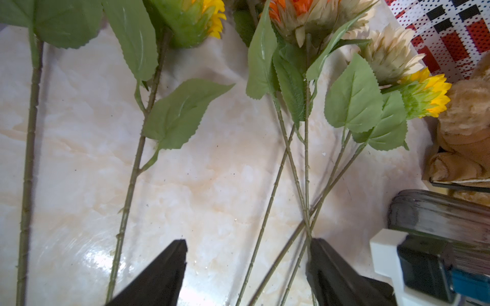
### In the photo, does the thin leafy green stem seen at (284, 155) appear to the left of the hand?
nope

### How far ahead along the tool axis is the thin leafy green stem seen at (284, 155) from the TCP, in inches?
5.5

